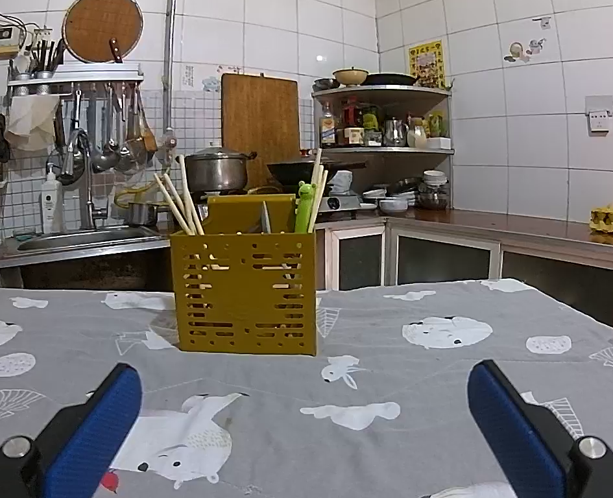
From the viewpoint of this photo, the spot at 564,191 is 60 inches away.
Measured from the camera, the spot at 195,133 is 69 inches away.
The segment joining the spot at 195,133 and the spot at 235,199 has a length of 56 inches.
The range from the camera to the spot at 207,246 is 16 inches.
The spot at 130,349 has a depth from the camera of 16 inches.
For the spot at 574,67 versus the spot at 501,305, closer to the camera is the spot at 501,305.
